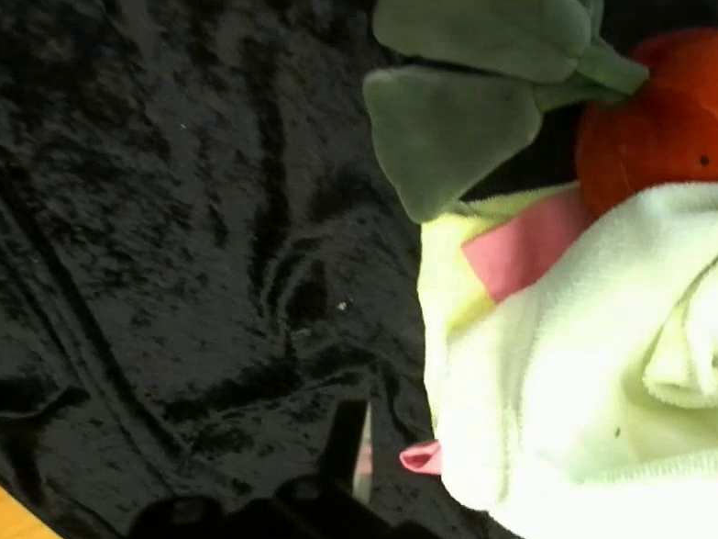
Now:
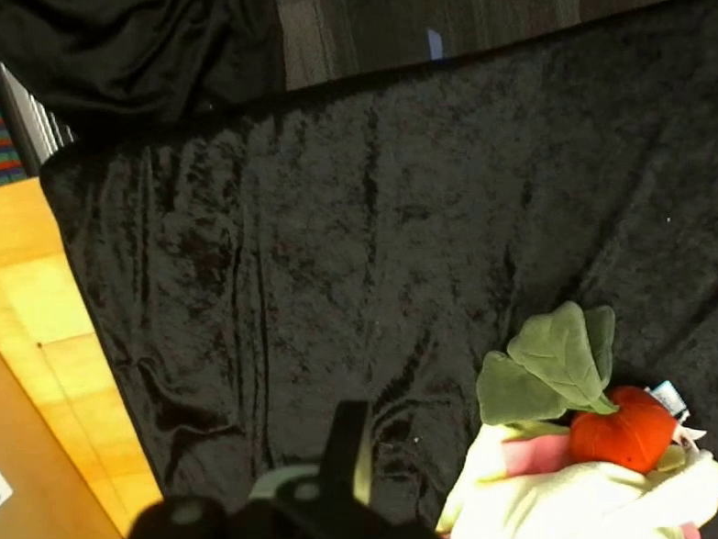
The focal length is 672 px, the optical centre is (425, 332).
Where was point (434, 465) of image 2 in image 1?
[390, 338]
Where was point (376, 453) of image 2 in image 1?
[292, 353]
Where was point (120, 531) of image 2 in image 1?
out of view
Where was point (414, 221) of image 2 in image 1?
out of view
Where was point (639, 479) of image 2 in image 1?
out of view
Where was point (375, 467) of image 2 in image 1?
[305, 375]
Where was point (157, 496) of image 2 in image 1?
[42, 524]
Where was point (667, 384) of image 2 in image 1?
out of view
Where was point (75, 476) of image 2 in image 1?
out of view
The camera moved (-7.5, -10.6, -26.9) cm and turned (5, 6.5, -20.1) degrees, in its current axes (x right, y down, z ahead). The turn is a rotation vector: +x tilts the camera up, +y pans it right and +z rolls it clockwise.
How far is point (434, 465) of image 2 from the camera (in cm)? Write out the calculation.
Same point in image 1: (390, 338)
Lens distortion: small
Without the rotation = (390, 338) rotated by (-5, -6.5, 20.1) degrees = (304, 370)
Disparity in x = 304 - 434 = -130 px
Pixels from centre = 304 - 425 = -121 px
Depth = (focal length * move right - pixels from centre * move ahead) / disparity = (672 * (-7.5) - (-121) * (-26.9)) / (-130) = (-5040 - 3254.9) / (-130) = -8294.9 / (-130) = 63.8 cm
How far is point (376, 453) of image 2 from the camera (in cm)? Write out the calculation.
Same point in image 1: (292, 353)
Lens distortion: small
Without the rotation = (292, 353) rotated by (-5, -6.5, 20.1) degrees = (202, 350)
Disparity in x = 202 - 376 = -174 px
Pixels from centre = 202 - 425 = -223 px
Depth = (focal length * move right - pixels from centre * move ahead) / disparity = (672 * (-7.5) - (-223) * (-26.9)) / (-174) = (-5040 - 5998.7) / (-174) = -11038.7 / (-174) = 63.4 cm
